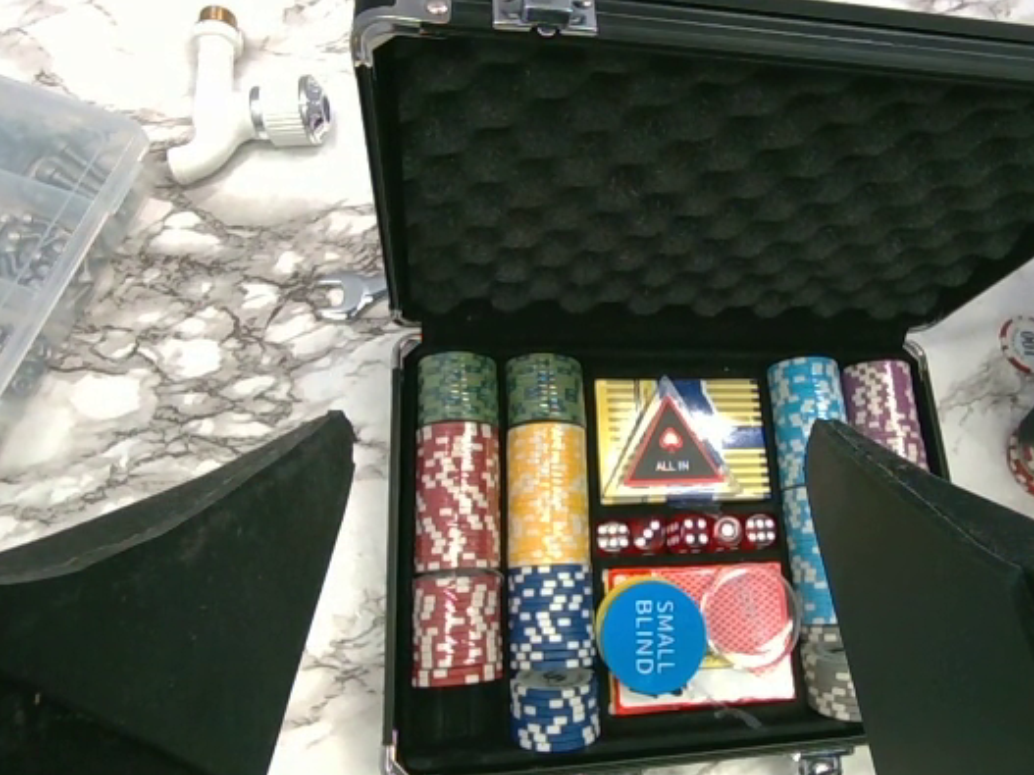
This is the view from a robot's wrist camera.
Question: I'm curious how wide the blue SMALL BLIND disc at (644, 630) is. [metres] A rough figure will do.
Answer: 0.05 m

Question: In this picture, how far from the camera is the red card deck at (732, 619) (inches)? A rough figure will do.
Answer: 15 in

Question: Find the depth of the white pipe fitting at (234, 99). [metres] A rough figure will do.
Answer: 0.43 m

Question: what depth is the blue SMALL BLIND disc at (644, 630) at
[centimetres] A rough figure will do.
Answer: 36 cm

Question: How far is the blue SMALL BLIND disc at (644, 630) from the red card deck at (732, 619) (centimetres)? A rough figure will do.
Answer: 5 cm

